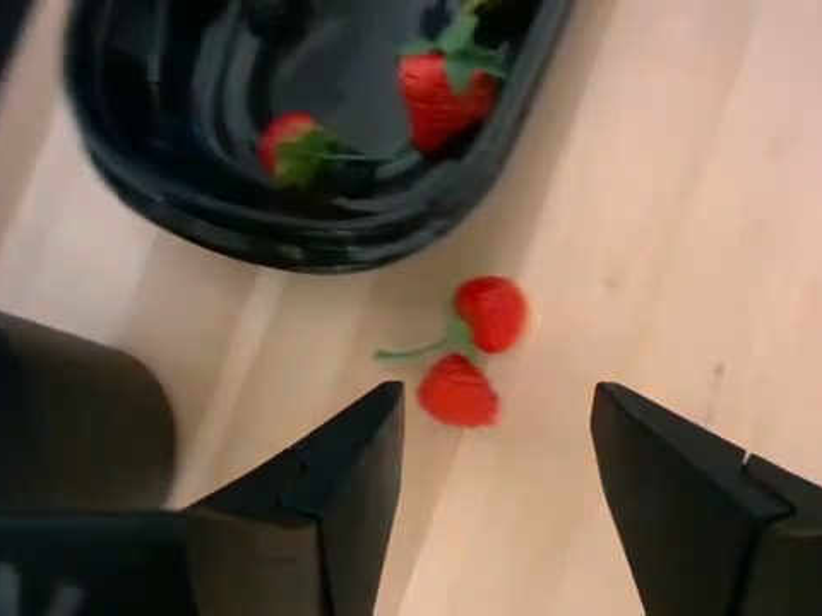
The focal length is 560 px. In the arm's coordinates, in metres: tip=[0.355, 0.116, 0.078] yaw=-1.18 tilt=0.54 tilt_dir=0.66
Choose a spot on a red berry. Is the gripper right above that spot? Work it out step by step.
Red berry: at (456, 394)
Spot straight below the gripper: (521, 409)
Offset right in the image ~ -0.020 m
Offset up in the image ~ 0.005 m
Image right, in the arm's axes = (cos(yaw), sin(yaw)) = (cos(-1.18), sin(-1.18)) = (0.381, -0.925)
Image up, in the arm's axes = (-sin(yaw), cos(yaw)) = (0.925, 0.381)
Move = offset right * image right + offset up * image up = -0.020 * (0.381, -0.925) + 0.005 * (0.925, 0.381) = (-0.003, 0.020) m
Target = tip + move = (0.355, 0.116) + (-0.003, 0.020) = (0.352, 0.136) m
Length of the move = sqrt((-0.003)**2 + 0.020**2) = 0.02022 m
Lined up (within 0.02 m)? 0.02022 >= 0.02, so no
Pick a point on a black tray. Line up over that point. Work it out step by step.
Black tray: at (182, 84)
Spot straight below the gripper: (521, 409)
Offset right in the image ~ -0.124 m
Offset up in the image ~ 0.121 m
Image right, in the arm's axes = (cos(yaw), sin(yaw)) = (cos(-1.18), sin(-1.18)) = (0.381, -0.925)
Image up, in the arm's axes = (-sin(yaw), cos(yaw)) = (0.925, 0.381)
Move = offset right * image right + offset up * image up = -0.124 * (0.381, -0.925) + 0.121 * (0.925, 0.381) = (0.065, 0.161) m
Target = tip + move = (0.355, 0.116) + (0.065, 0.161) = (0.420, 0.277) m
Length of the move = sqrt(0.065**2 + 0.161**2) = 0.174 m
Lined up before moving (within 0.02 m)? 0.174 >= 0.02, so no
